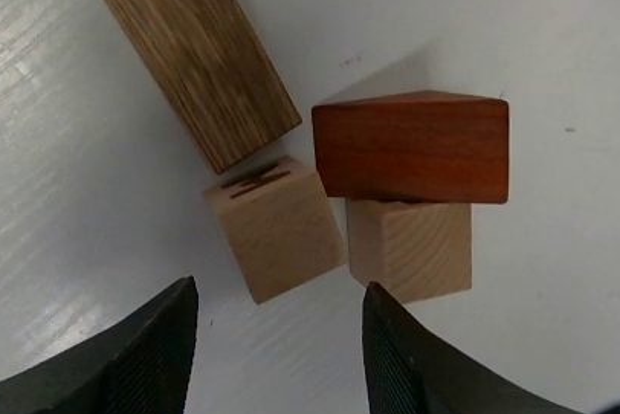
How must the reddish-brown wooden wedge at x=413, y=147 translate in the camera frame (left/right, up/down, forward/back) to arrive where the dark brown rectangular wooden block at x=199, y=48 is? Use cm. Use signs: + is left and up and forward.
(6.0, 2.5, -1.6)
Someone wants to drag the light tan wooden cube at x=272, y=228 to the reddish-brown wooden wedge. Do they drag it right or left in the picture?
right
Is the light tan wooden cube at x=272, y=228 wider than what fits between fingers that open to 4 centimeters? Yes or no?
No
